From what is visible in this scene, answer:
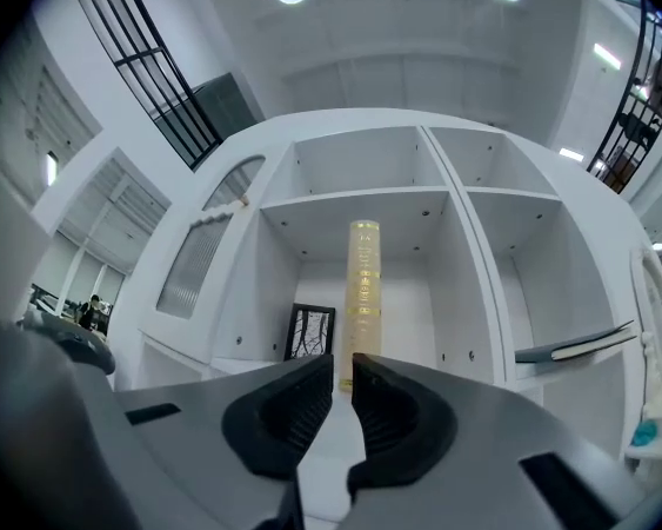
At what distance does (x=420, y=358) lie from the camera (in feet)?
1.159

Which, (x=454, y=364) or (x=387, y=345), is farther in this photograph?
(x=387, y=345)

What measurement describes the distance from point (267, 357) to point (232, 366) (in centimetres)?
17.2

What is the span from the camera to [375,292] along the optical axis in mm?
211

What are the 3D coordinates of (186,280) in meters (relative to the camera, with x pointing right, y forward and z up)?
(-0.312, 0.329, -0.033)

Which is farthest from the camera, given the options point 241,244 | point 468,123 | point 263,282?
point 468,123

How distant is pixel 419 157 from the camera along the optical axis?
44.7 centimetres

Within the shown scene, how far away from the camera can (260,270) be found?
1.244 ft

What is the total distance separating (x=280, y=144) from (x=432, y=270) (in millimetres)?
607

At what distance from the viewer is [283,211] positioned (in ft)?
1.233

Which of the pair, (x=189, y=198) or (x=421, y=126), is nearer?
(x=421, y=126)

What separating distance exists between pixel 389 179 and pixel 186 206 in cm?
151.7

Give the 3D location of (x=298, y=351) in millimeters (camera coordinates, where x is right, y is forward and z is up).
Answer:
(-82, 407, -210)

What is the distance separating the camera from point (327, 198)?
0.334m

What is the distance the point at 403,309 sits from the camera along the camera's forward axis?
1.388 ft

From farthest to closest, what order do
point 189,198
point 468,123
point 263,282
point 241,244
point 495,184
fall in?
point 189,198 → point 468,123 → point 495,184 → point 263,282 → point 241,244

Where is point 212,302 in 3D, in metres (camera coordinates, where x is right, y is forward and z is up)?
(-0.199, 0.268, -0.061)

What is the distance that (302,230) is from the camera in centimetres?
43.0

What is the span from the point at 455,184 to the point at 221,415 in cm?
40.9

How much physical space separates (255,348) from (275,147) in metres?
0.580

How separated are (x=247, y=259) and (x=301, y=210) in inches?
5.92

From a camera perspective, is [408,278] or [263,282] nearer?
[263,282]

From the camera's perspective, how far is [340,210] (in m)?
0.357
